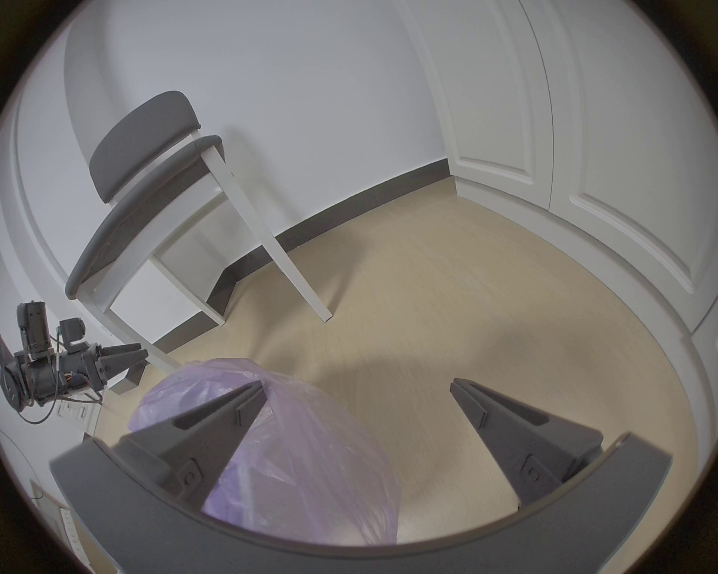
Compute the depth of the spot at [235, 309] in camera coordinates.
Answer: ~27.4 in
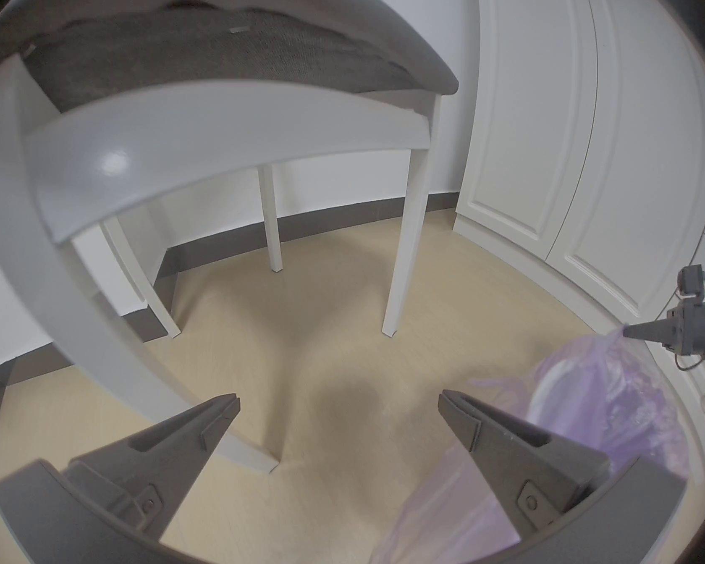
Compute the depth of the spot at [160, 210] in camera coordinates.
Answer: ~18.5 in
